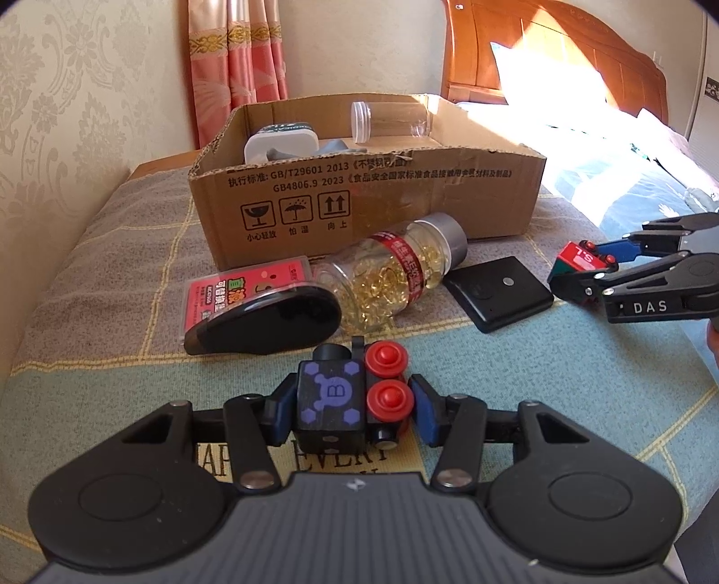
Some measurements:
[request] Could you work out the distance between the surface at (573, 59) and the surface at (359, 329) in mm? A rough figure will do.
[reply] Estimated: 1800mm.
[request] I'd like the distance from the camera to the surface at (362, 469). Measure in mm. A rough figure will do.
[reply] Around 137mm.
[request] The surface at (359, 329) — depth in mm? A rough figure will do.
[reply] Roughly 184mm from the viewpoint.
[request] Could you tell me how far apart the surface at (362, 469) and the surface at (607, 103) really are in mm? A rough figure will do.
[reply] roughly 1925mm
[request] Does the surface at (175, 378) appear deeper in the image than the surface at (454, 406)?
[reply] yep
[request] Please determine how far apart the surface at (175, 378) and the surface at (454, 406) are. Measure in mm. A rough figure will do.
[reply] Best guess: 149mm.
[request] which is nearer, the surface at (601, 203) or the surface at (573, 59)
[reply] The surface at (601, 203), I think.
